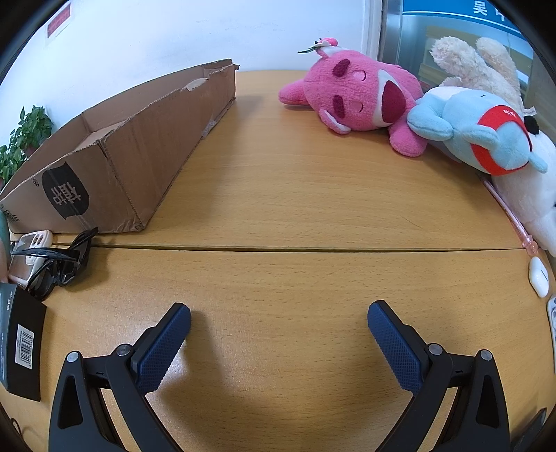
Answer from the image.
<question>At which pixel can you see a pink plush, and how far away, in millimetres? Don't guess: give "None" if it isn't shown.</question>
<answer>x=358, y=93, 180 mm</answer>
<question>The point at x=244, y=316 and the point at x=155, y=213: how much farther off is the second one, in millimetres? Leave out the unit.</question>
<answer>48</answer>
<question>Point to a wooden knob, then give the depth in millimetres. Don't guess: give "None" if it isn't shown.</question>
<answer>None</answer>
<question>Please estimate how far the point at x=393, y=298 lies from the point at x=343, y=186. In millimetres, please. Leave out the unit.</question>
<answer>103</answer>
